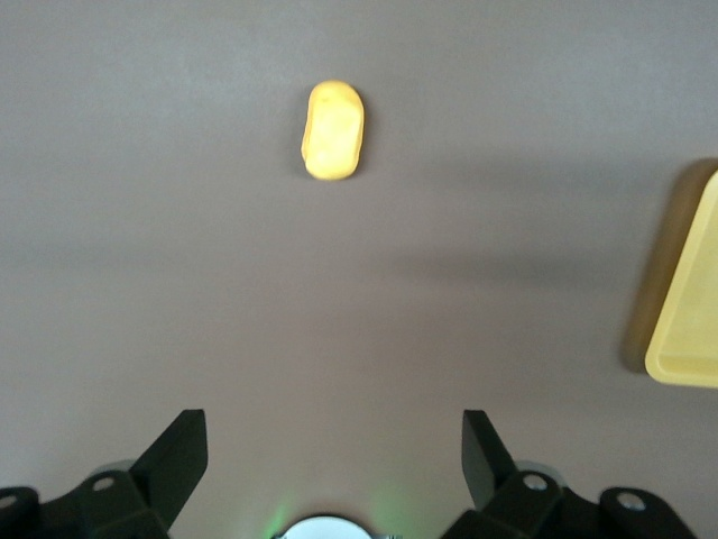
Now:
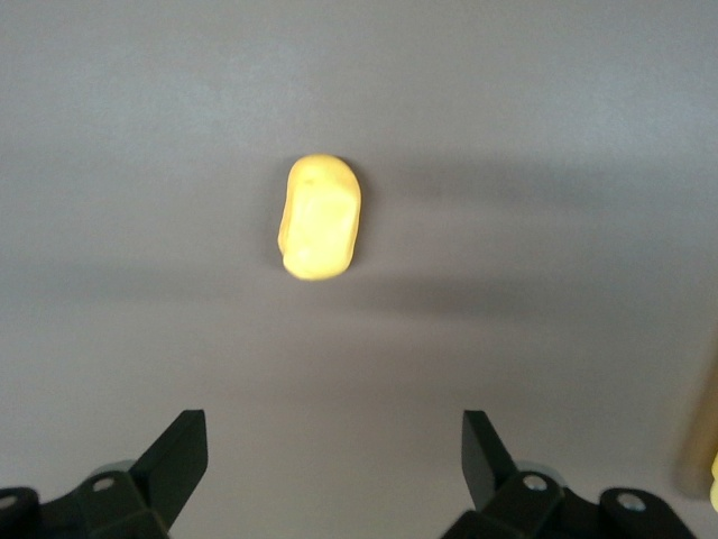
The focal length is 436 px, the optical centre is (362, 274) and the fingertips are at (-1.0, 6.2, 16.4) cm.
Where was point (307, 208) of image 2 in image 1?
[324, 120]
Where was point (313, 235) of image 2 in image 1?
[328, 141]
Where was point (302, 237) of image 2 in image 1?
[319, 143]
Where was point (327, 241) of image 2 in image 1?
[338, 146]
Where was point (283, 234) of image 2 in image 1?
[305, 142]
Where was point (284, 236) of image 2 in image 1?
[306, 143]
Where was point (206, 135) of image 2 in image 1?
[246, 69]
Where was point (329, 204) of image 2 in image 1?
[340, 117]
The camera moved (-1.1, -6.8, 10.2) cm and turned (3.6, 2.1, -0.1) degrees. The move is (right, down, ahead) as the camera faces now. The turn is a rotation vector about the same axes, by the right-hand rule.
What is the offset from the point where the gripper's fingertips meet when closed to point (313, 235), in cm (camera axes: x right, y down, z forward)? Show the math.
In image 1: (328, 141)
Lens distortion: small
Without the rotation = (328, 141) rotated by (-3.6, -2.1, 0.1) degrees = (313, 170)
Disparity in y = 170 - 235 = -65 px
Pixels from centre = 170 - 274 = -104 px
Depth = (focal length × move down - pixels from centre × move ahead) / disparity = (436 × (-6.8) - (-104) × 10.2) / (-65) = (-2964.8 - (-1060.8)) / (-65) = -1904 / (-65) = 29.3 cm
Right of the camera = (x - centre x) × depth / focal length = (313 - 362) × 29.3 / 436 = -3.3 cm
Down from the camera = (y - centre y) × depth / focal length = (235 - 274) × 29.3 / 436 = -2.6 cm
From the fingertips = (right, down, depth) - fingertips = (-3.3, -2.6, 29.3) - (-1.0, 6.2, 16.4) = (-2.3, -8.8, 12.9) cm
Between the fingers? no
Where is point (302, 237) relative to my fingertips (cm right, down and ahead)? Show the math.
In image 1: (319, 143)
Lens distortion: small
Without the rotation = (319, 143) rotated by (-3.6, -2.1, 0.1) degrees = (304, 172)
Disparity in y = 172 - 237 = -65 px
Pixels from centre = 172 - 274 = -102 px
Depth = (focal length × move down - pixels from centre × move ahead) / disparity = (436 × (-6.8) - (-102) × 10.2) / (-65) = (-2964.8 - (-1040.4)) / (-65) = -1924.4 / (-65) = 29.6 cm
Right of the camera = (x - centre x) × depth / focal length = (302 - 362) × 29.6 / 436 = -4.1 cm
Down from the camera = (y - centre y) × depth / focal length = (237 - 274) × 29.6 / 436 = -2.5 cm
From the fingertips = (right, down, depth) - fingertips = (-4.1, -2.5, 29.6) - (-1.0, 6.2, 16.4) = (-3.1, -8.7, 13.2) cm
Between the fingers? no
